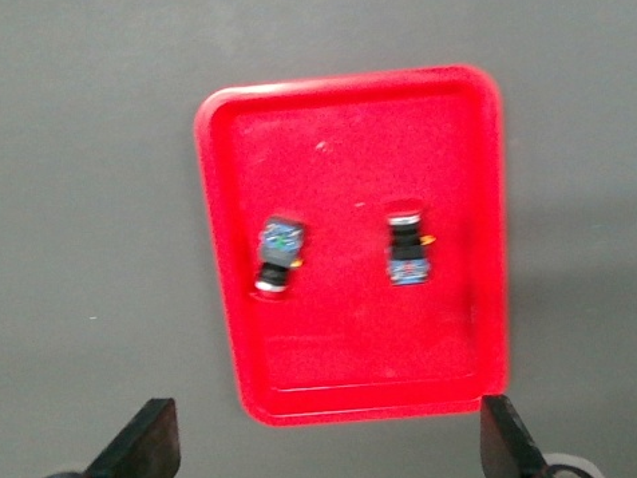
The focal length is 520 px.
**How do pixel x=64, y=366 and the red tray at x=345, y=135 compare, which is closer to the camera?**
the red tray at x=345, y=135

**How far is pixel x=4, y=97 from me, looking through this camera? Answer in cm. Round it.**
about 50 centimetres

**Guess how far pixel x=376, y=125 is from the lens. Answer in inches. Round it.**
about 19 inches

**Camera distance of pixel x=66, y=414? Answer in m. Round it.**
about 0.58 metres

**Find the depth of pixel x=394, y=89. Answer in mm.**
about 450 millimetres

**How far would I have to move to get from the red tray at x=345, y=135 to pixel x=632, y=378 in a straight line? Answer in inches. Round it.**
about 15 inches

